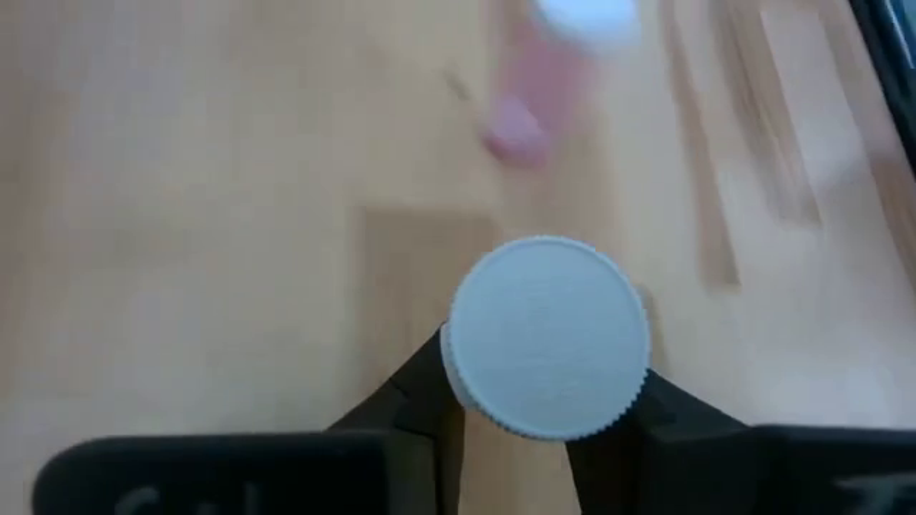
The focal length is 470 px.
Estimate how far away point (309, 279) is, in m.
0.140
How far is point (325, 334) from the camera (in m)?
0.136
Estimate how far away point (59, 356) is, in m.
0.122
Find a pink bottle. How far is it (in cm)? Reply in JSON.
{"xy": [574, 29], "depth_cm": 10.8}
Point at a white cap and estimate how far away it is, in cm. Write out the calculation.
Location: (546, 331)
Edge pixels: (514, 432), (584, 245)
Apparent size = sqrt((584 - 514)^2 + (432 - 245)^2) = 200 px
Actual size ≈ 2.5 cm
Distance from the camera = focal length * actual size / apparent size = 470 * 2.5 / 200 = 5.9 cm
